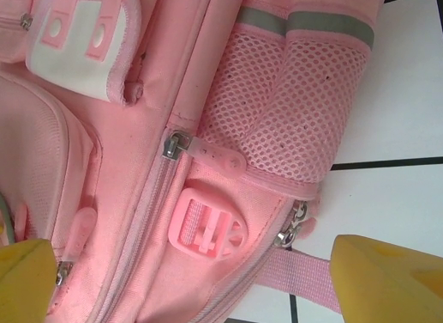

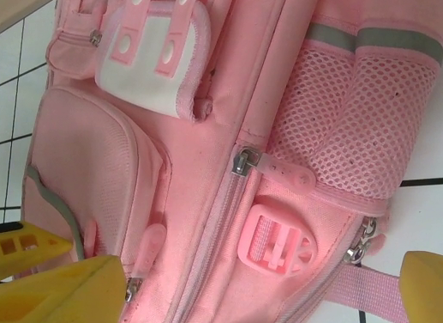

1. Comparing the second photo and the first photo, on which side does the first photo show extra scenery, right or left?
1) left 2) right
2
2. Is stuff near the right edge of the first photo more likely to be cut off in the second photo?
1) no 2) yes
2
